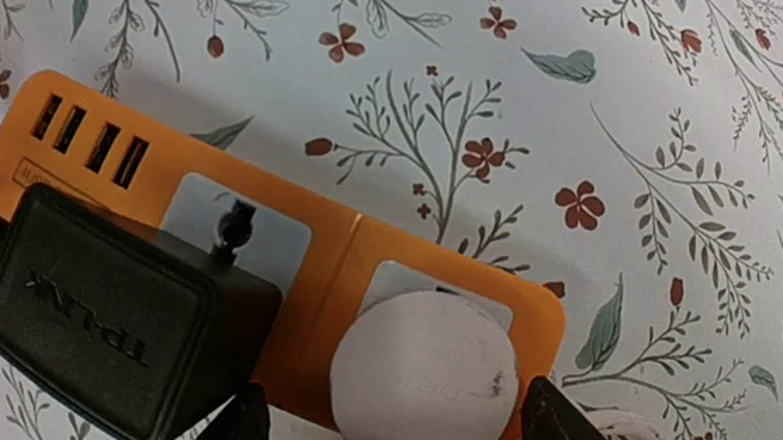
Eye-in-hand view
Would the orange power strip near (x=66, y=138) take up more of the picture if it were relocated to the black adapter near (x=141, y=329)'s position?
yes
In a nearest-first ordering of the orange power strip near (x=66, y=138) and the black adapter near (x=141, y=329) by distance from the camera, would placing the black adapter near (x=141, y=329) second be wrong or correct?
wrong
For someone looking through this camera's viewfinder, is the black adapter near (x=141, y=329) on their right or left?
left
Which way should the orange power strip near (x=66, y=138) slide to reach the farther side edge of the photo, right or left?
right
